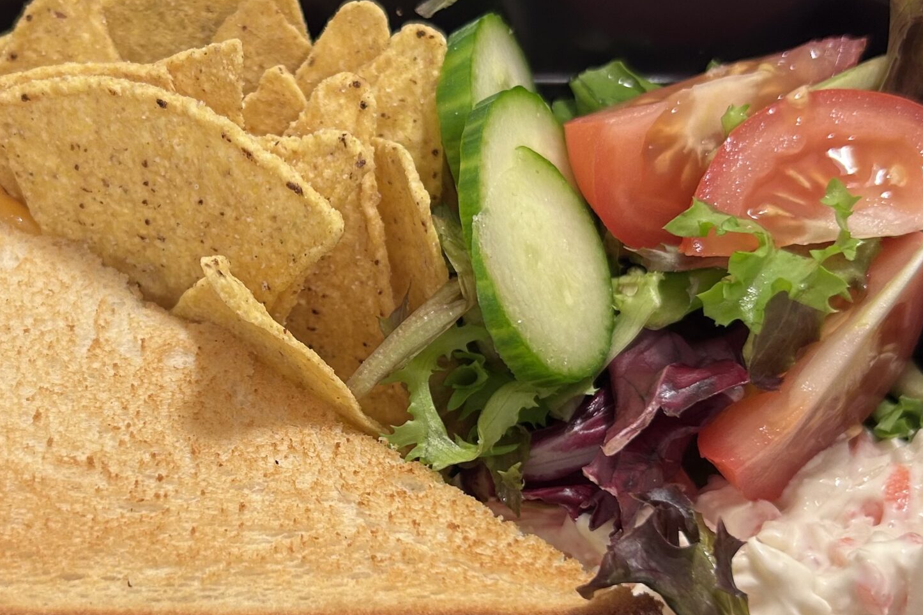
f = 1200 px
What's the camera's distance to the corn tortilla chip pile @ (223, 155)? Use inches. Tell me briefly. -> The camera is separated from the corn tortilla chip pile @ (223, 155) by 7 inches.
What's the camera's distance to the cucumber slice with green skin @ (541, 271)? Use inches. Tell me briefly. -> The camera is separated from the cucumber slice with green skin @ (541, 271) by 7 inches.
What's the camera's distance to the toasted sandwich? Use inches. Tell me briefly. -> The camera is separated from the toasted sandwich by 7 inches.
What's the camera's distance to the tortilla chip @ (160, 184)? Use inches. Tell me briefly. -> The camera is separated from the tortilla chip @ (160, 184) by 7 inches.
